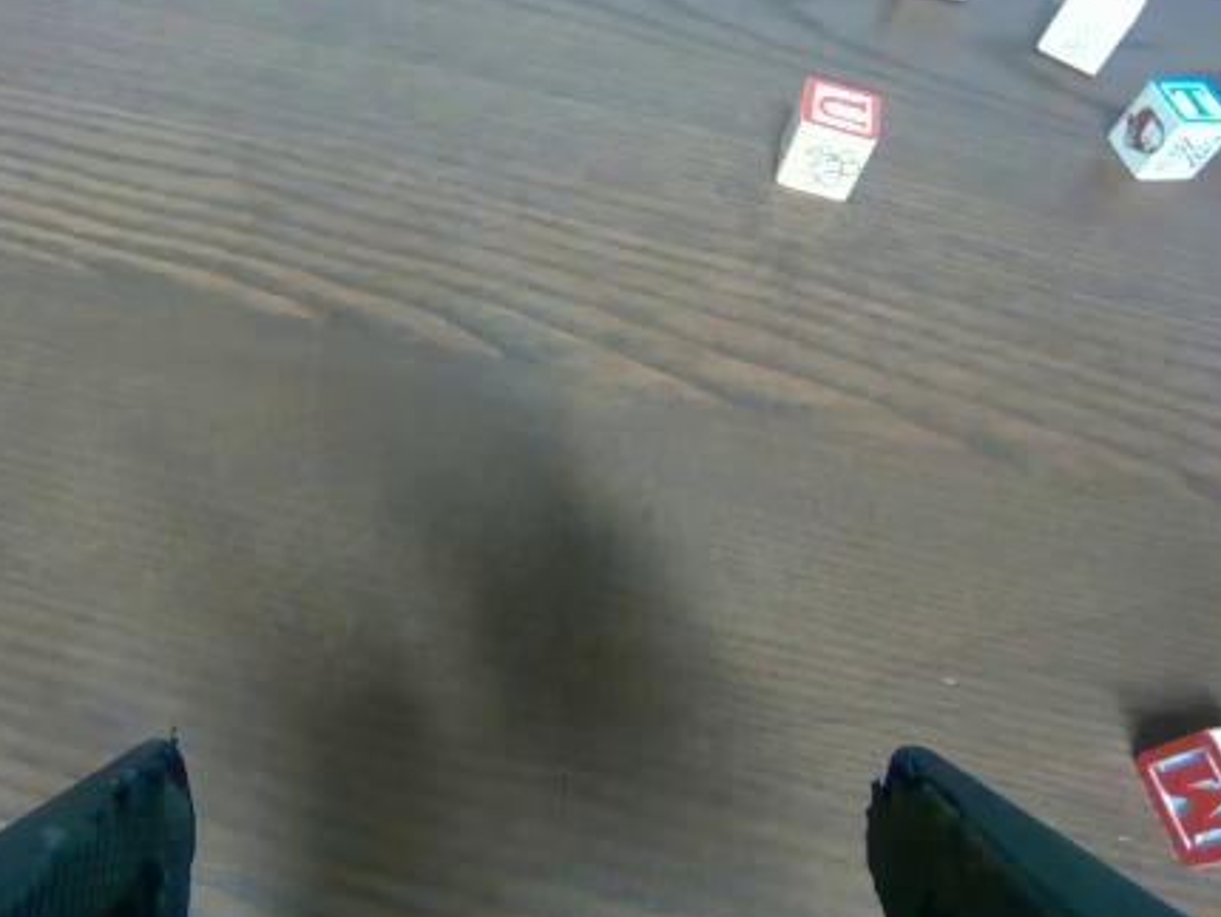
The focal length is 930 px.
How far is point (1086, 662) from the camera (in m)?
0.27
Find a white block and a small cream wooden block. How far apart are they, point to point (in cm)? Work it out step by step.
White block: at (1182, 123), depth ≈ 37.8 cm
Small cream wooden block: at (833, 134), depth ≈ 34.6 cm
Offset in the image plane ≈ 15.7 cm
Depth offset = 37.8 - 34.6 = 3.2 cm
Total distance = √(offset in the image plane² + depth offset²) = √(15.7² + 3.2²) = 16.0 cm
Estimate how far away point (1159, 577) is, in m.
0.29
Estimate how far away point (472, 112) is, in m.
0.37
